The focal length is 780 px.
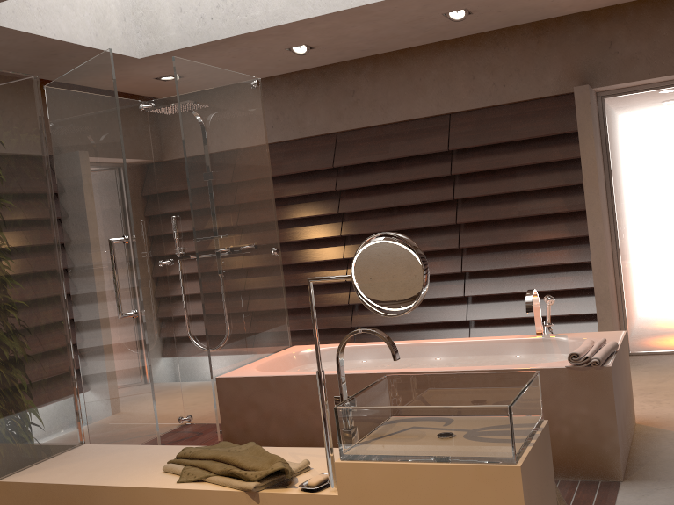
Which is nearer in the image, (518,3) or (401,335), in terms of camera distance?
(518,3)

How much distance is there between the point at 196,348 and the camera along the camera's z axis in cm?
524

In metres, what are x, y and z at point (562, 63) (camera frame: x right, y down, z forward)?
(1.64, -1.38, 5.66)

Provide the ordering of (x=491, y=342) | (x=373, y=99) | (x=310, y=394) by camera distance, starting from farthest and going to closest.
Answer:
(x=373, y=99), (x=491, y=342), (x=310, y=394)

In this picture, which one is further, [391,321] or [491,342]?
[391,321]

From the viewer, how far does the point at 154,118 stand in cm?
524

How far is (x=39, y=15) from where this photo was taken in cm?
450

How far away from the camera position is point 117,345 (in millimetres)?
4076

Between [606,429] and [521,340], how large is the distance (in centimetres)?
99

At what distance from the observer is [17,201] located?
238 cm

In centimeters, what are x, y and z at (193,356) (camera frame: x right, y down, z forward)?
(-96, 70, 525)

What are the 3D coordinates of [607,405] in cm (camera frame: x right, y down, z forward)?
(116, 65, 331)

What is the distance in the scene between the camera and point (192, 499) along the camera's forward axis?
6.42 feet

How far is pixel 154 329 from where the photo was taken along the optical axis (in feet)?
16.8

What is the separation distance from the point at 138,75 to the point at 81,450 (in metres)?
3.90

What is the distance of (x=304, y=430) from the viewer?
3.93 meters

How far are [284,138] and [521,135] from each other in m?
2.02

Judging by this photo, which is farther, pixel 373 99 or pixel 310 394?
pixel 373 99

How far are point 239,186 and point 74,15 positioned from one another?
1.48 m

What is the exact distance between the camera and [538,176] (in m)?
5.76

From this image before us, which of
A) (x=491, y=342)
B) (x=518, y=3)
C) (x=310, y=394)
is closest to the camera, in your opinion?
(x=310, y=394)

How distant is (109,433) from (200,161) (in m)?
1.57

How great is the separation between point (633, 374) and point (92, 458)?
13.1ft
